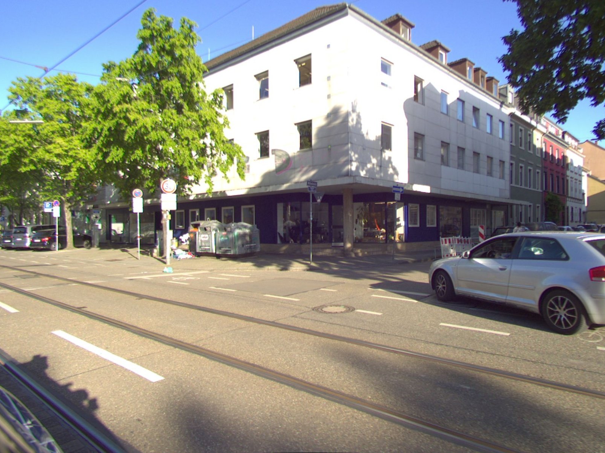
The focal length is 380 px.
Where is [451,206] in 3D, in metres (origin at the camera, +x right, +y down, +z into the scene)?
(9.77, -1.29, 24.42)

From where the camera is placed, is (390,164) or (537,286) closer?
(537,286)

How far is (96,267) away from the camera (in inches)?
686

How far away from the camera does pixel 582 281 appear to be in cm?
488

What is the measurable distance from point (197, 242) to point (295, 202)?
5.26 meters

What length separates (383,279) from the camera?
11.0m

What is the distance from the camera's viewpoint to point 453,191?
69.7 ft

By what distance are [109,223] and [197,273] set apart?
2449 centimetres

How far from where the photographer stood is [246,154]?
22040 millimetres

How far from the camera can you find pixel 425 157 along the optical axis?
22.2 m

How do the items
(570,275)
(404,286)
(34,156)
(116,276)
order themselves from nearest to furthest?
(570,275) < (404,286) < (116,276) < (34,156)

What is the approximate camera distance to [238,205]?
22.6m

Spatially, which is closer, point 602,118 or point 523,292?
point 523,292

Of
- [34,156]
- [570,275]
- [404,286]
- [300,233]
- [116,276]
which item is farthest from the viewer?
[34,156]

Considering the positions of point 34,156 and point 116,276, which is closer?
point 116,276

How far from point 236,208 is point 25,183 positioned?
62.7 feet

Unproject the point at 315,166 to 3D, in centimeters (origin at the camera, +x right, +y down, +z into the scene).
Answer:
(64, -289, 1870)

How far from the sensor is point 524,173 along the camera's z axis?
3470 centimetres

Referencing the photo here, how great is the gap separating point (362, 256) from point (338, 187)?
359 centimetres

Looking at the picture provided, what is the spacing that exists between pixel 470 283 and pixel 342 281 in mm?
4229

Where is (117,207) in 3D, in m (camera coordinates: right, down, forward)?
(-14.21, -1.41, 29.51)

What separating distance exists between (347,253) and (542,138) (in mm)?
32976

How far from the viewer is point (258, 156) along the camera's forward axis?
21.9m
